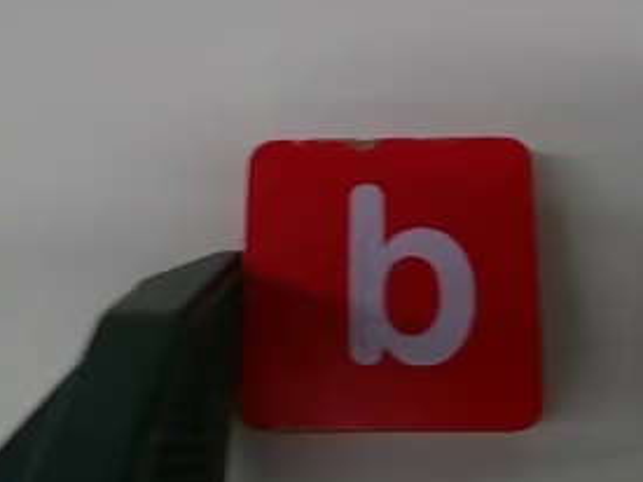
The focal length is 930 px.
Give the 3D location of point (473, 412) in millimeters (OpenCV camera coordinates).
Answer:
(16, 18, 96)

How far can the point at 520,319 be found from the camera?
97 millimetres

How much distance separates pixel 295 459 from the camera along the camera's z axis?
10.8cm

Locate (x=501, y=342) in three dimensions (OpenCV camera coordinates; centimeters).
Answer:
(1.9, 1.1, 9.7)

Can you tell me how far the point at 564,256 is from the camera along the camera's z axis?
10.8 cm

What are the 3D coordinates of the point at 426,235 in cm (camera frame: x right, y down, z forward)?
(1.1, -0.1, 9.9)

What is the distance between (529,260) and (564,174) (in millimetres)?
17

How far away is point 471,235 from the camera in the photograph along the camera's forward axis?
0.324 ft

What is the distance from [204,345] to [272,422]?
0.057 feet

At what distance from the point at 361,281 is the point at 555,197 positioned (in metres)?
0.027

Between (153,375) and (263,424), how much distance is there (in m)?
0.028

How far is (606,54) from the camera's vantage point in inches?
4.32

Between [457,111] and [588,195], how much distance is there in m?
0.019

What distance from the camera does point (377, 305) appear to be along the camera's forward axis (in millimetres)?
99

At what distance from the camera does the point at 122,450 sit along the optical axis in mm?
67

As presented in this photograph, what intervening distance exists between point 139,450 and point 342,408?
0.034m

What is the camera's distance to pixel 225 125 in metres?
0.113

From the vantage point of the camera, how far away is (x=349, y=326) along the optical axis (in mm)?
99
